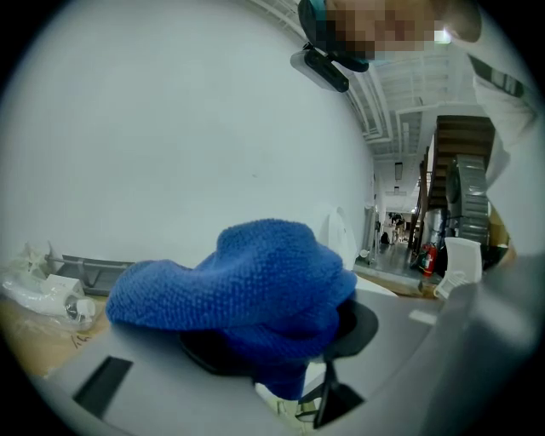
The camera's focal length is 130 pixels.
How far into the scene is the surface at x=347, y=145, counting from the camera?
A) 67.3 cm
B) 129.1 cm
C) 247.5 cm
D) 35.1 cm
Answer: B
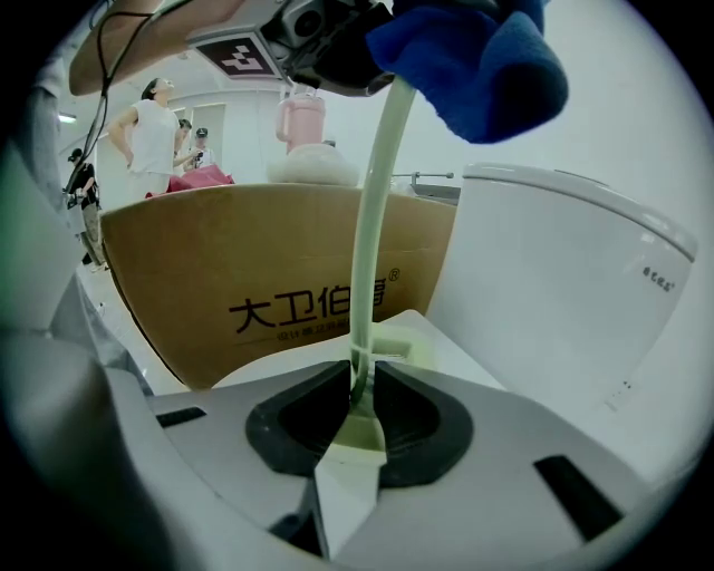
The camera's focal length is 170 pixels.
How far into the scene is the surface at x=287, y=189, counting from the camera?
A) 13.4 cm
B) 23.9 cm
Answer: B
